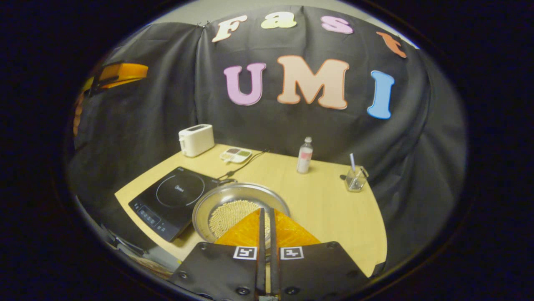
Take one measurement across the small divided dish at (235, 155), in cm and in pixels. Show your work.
Physical size: about 18.1 cm
Opposite edges: (221, 154), (250, 156)
Size in the image = sqrt((250 - 221)^2 + (156 - 154)^2) = 29 px
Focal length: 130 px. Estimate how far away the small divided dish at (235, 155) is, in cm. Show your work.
Depth = focal length * physical size / size in the image = 130 * 18.1 / 29 = 81.1 cm
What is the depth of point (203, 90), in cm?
80.5
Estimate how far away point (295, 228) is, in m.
0.097
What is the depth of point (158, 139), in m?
0.724
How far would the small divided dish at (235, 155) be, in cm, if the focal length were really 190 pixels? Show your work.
Depth = focal length * physical size / size in the image = 190 * 18.1 / 29 = 118.6 cm
